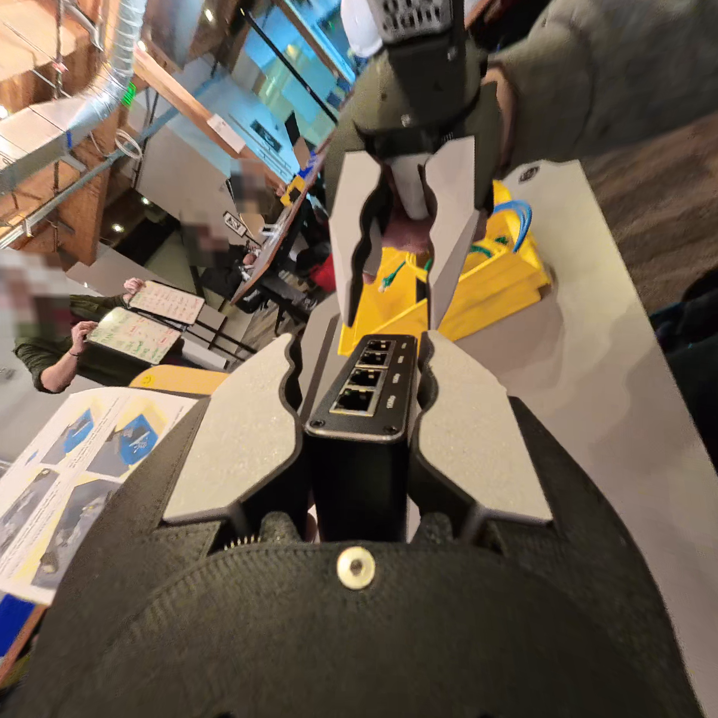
[request] point (x=634, y=331) further from lens than point (x=186, y=487)
[reply] yes
[request] point (x=384, y=104) further from lens than point (x=558, y=411)
[reply] no
[request] point (x=289, y=297) further from lens than point (x=216, y=366)
[reply] no
[request] Could you check if point (x=467, y=263) is closer to the camera than 740 mm?
[reply] yes
[request] Taking depth into account, what's the distance between point (x=384, y=104) and point (x=186, y=487)? In mm, please.
[reply] It's about 209 mm.
[request] How much distance lies between point (x=289, y=297) and point (x=467, y=263), point to point? In mm, please.
[reply] I get 2864 mm.
